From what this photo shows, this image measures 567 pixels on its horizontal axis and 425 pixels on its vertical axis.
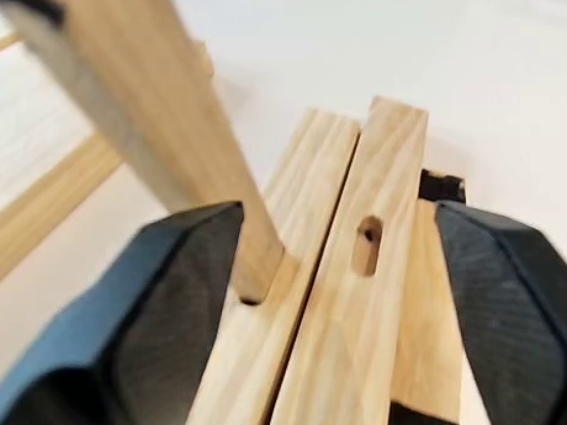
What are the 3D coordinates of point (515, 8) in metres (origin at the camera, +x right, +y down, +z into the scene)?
(0.225, -0.199, 0.333)

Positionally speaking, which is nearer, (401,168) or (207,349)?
(207,349)

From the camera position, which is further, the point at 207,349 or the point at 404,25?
the point at 404,25

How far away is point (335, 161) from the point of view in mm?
185

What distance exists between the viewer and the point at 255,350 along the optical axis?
5.04 inches

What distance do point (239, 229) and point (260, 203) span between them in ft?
0.086

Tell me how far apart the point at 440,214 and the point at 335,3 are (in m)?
0.311

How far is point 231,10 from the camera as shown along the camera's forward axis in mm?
325

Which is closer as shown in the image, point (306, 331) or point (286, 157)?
point (306, 331)

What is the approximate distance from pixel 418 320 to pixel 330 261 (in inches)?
1.60

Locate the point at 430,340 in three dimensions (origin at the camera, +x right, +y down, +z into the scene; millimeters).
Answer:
(55, 48, 136)

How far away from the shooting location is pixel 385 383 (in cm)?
12.0

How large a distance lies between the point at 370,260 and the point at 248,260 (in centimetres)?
5.5

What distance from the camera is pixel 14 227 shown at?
0.171 metres

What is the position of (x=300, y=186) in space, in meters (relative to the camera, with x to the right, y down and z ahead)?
(0.008, -0.012, 0.176)

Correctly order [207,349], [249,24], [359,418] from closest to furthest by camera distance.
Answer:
[207,349] < [359,418] < [249,24]

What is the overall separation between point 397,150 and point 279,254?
87mm

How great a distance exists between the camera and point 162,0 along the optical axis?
0.246ft

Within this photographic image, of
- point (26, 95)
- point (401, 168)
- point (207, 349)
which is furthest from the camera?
point (26, 95)

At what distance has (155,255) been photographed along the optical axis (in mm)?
70

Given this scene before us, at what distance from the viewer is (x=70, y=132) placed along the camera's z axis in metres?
0.196

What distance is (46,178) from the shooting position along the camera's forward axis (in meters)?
0.178

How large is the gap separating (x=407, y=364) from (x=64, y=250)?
6.00 inches
